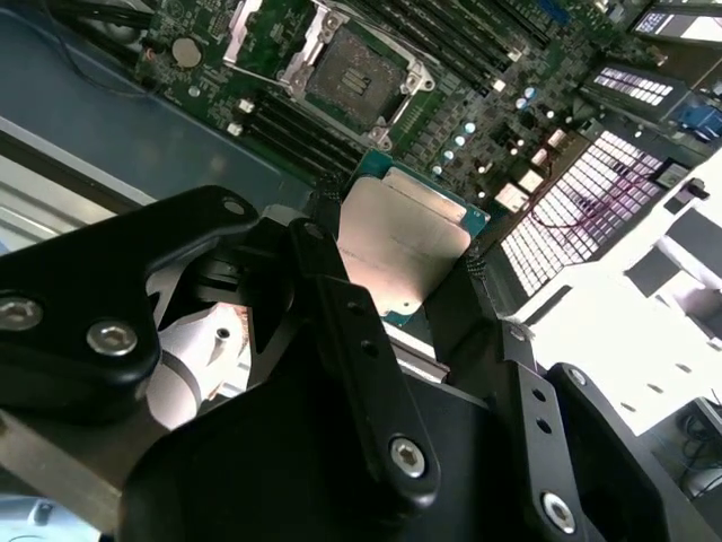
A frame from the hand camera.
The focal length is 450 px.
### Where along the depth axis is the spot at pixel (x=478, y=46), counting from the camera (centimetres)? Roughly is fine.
Around 32cm.

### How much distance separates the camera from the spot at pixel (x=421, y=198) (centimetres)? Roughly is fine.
Around 14cm.

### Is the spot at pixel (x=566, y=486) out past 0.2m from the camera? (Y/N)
N.

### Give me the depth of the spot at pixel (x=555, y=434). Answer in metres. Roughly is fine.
Around 0.08m.

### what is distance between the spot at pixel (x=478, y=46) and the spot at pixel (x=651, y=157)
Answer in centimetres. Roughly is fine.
Around 14cm.

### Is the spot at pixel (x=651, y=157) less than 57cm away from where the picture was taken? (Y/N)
Y.

